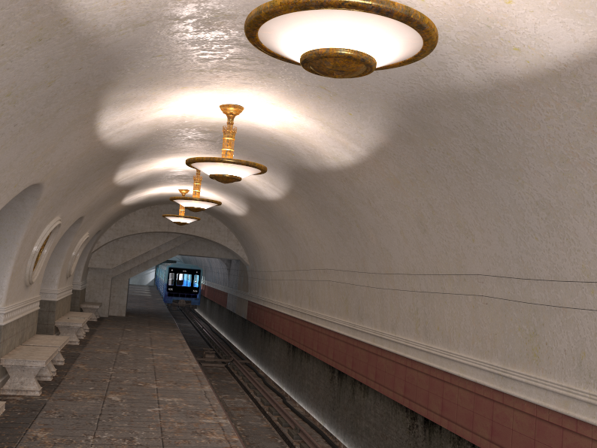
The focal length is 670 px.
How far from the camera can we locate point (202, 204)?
1265 centimetres

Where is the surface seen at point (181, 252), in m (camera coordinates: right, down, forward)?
(-4.33, 1.05, 24.63)

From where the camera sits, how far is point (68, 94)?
5787mm

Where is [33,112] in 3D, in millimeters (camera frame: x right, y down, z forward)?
(-2228, -938, 5589)

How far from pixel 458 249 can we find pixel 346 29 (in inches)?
190

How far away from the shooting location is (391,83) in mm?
6062

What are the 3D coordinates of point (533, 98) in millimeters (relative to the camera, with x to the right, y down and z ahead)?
(1720, -916, 4921)

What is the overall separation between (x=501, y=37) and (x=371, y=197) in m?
4.72

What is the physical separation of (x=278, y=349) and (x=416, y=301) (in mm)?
9711

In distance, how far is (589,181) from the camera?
16.5ft

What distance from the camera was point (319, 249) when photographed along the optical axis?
43.7 feet

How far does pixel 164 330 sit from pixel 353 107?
1460cm

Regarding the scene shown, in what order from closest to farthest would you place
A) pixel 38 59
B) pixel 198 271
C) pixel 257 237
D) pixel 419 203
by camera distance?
pixel 38 59
pixel 419 203
pixel 257 237
pixel 198 271

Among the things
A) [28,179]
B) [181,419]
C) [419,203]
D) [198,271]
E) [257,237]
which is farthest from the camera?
[198,271]

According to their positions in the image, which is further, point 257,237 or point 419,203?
point 257,237

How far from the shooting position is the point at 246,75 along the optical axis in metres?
6.88

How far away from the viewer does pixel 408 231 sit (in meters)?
8.72

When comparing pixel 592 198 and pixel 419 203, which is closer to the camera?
pixel 592 198

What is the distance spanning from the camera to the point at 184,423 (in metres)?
8.45

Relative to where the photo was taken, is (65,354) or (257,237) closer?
(65,354)

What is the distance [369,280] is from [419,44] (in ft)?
25.2

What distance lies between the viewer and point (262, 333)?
2078 centimetres

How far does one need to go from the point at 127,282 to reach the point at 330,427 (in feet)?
43.4
